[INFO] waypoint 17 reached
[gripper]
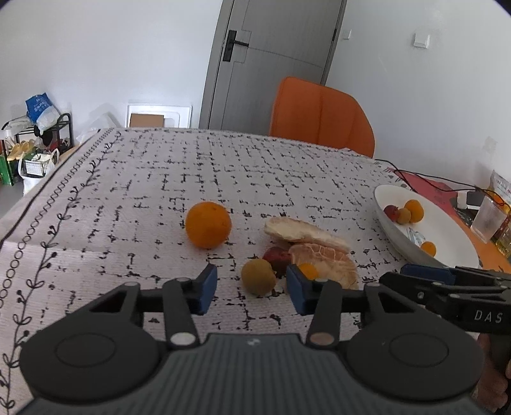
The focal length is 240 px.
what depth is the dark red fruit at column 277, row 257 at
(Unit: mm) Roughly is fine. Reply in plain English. The depth of the dark red fruit at column 277, row 257 is 193 mm.
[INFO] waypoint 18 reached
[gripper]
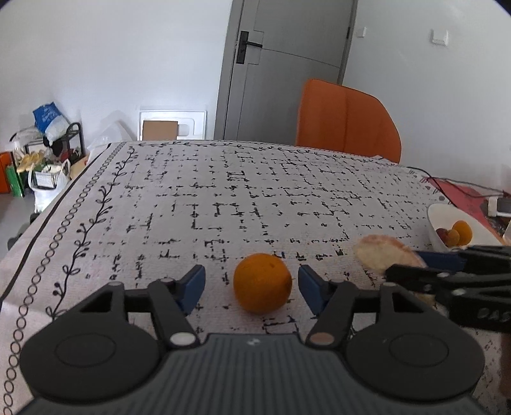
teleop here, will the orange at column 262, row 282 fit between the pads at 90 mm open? Yes.
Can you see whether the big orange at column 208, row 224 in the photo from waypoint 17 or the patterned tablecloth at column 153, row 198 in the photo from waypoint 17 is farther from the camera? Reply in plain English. Of the two, the big orange at column 208, row 224 in the photo from waypoint 17 and the patterned tablecloth at column 153, row 198 in the photo from waypoint 17, the farther is the patterned tablecloth.
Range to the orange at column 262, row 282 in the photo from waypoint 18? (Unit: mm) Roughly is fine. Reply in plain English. Along the camera's viewing axis, the orange at column 262, row 282 in the photo from waypoint 18 is 145 mm out.
